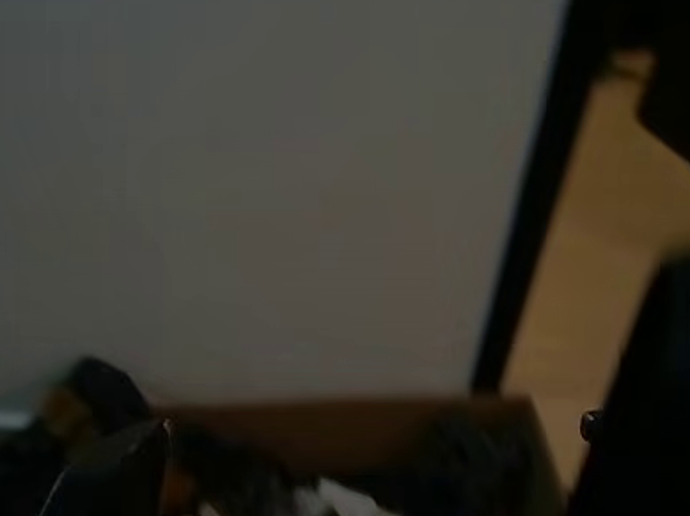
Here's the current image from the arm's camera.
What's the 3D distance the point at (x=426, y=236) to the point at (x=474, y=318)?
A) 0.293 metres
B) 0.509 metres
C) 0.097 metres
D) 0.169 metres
C
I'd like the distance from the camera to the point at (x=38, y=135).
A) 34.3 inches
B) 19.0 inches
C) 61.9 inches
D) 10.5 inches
B
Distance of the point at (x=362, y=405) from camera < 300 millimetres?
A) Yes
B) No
B
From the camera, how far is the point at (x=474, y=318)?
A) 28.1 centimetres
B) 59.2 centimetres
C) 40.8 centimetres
B
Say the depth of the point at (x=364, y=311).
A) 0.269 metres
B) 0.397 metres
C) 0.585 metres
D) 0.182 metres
C
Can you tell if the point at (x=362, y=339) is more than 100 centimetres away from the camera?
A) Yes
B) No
B
